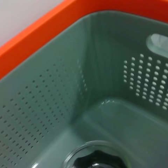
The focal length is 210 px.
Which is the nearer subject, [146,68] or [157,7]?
[157,7]

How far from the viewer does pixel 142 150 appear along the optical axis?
1.026ft

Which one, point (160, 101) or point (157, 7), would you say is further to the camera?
point (160, 101)

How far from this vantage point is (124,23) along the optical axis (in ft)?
0.770

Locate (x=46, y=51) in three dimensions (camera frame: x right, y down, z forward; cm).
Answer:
(-4.1, -3.5, 22.9)

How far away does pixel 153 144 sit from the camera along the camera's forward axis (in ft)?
1.033

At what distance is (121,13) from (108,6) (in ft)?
0.052

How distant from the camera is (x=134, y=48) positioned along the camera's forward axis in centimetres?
25.7

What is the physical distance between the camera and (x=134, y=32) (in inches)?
9.27

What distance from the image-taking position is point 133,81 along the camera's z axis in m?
0.313

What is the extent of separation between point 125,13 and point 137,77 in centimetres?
10.4

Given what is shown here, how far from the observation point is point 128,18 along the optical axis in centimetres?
22.6

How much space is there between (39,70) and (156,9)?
132 mm

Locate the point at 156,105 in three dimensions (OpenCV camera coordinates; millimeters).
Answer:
(105, 31, 318)

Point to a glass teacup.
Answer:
(95, 157)

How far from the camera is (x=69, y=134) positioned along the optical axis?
345 millimetres

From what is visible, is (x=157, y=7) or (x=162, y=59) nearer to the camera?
(x=157, y=7)
